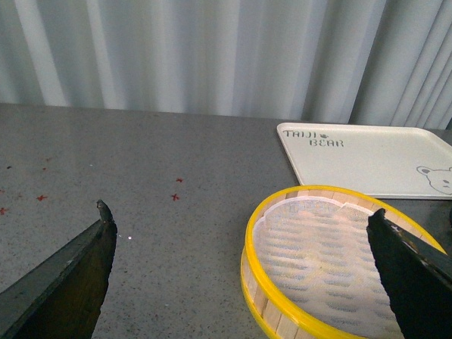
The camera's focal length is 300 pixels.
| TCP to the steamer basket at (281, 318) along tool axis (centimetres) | 9 |
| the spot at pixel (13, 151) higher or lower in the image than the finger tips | higher |
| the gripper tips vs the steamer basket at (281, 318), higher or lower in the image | higher |
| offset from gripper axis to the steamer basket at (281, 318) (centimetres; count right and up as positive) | (5, -19) |
